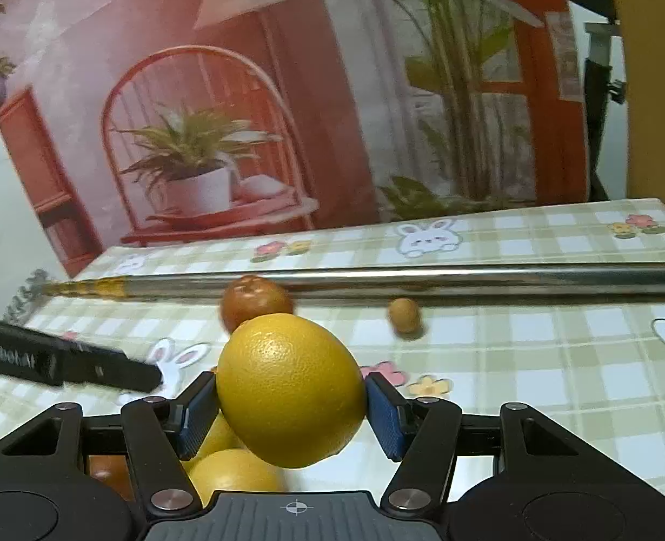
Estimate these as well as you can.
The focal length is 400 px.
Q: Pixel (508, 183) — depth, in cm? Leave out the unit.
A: 62.1
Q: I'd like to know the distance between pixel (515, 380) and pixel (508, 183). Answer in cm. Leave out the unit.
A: 46.4
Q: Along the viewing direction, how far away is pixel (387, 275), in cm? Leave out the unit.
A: 34.9
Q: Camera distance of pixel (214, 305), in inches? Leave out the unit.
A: 16.6
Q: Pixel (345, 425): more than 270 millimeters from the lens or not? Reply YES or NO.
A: NO
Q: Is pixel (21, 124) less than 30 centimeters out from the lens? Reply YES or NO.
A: NO
